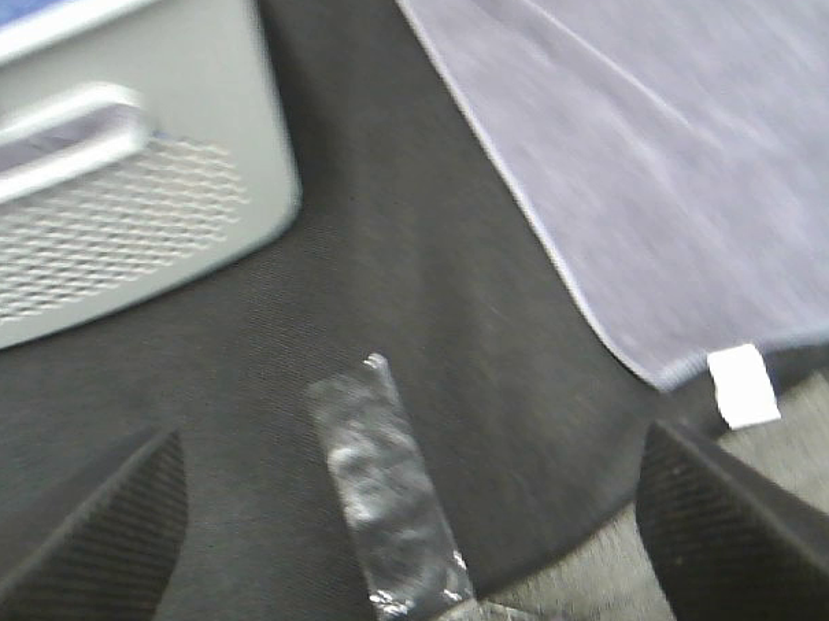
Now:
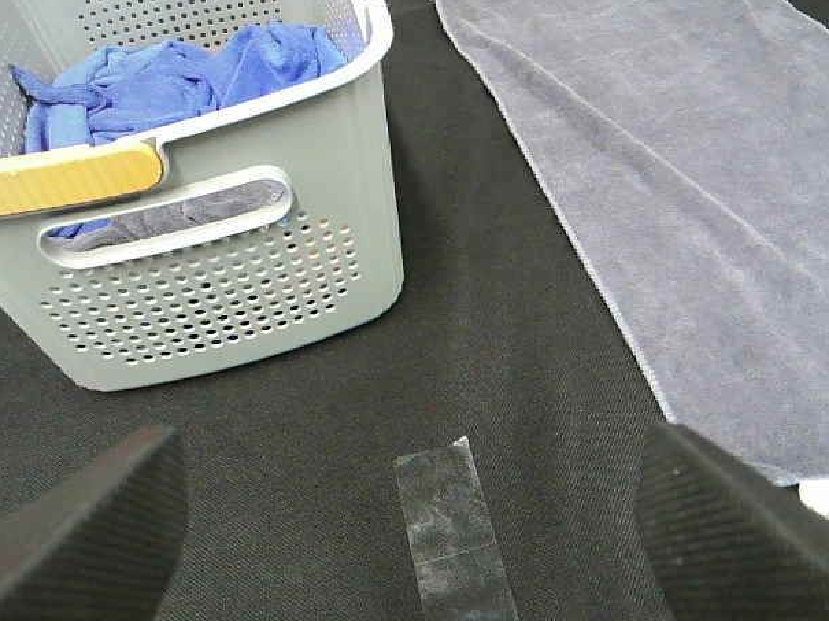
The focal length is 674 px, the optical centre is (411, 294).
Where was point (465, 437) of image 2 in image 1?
[378, 355]
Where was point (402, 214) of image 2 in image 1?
[284, 113]
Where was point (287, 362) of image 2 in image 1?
[175, 297]
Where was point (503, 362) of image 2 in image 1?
[411, 269]
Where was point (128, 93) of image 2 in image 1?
out of view
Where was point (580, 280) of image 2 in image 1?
[486, 171]
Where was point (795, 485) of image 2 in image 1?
[706, 363]
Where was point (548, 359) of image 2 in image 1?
[458, 261]
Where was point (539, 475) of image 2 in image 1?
[457, 383]
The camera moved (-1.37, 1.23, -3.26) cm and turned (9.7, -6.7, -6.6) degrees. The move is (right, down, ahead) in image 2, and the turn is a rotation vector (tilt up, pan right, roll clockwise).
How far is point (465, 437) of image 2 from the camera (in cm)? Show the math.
Match in image 1: (378, 355)
Lens distortion: small
Without the rotation = (378, 355) rotated by (-9.7, 6.7, 6.6) degrees = (443, 473)
Disparity in y = 473 - 437 = 36 px
Pixels from centre = 473 - 294 = 179 px
Depth = (focal length * move down - pixels from centre * move ahead) / disparity = (674 * 1.23 - 179 * (-3.26)) / 36 = (829.02 - (-583.54)) / 36 = 1412.56 / 36 = 39.2 cm
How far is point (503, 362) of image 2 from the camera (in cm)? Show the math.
Match in image 1: (411, 269)
Lens distortion: small
Without the rotation = (411, 269) rotated by (-9.7, 6.7, 6.6) degrees = (487, 389)
Disparity in y = 389 - 362 = 27 px
Pixels from centre = 389 - 294 = 95 px
Depth = (focal length * move down - pixels from centre * move ahead) / disparity = (674 * 1.23 - 95 * (-3.26)) / 27 = (829.02 - (-309.7)) / 27 = 1138.72 / 27 = 42.2 cm
